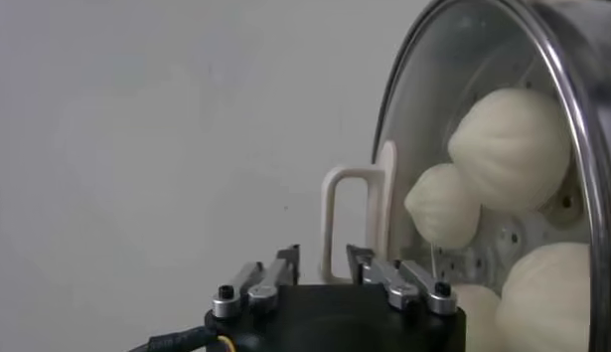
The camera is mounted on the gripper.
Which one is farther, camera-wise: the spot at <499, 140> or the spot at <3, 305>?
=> That would be the spot at <3, 305>.
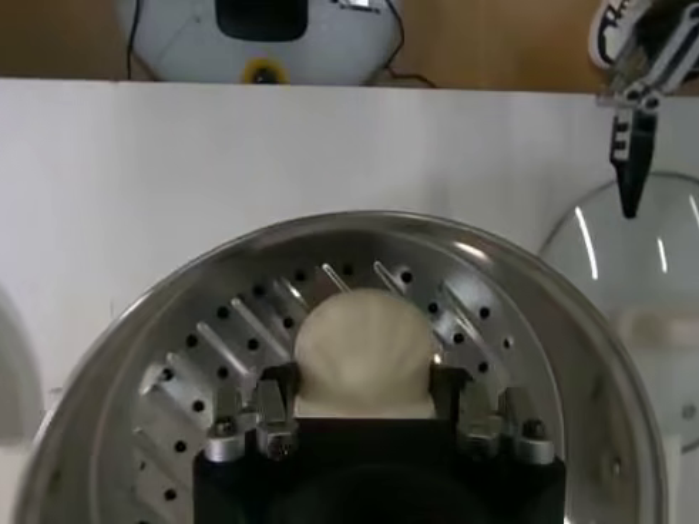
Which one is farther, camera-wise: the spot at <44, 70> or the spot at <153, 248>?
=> That would be the spot at <44, 70>.
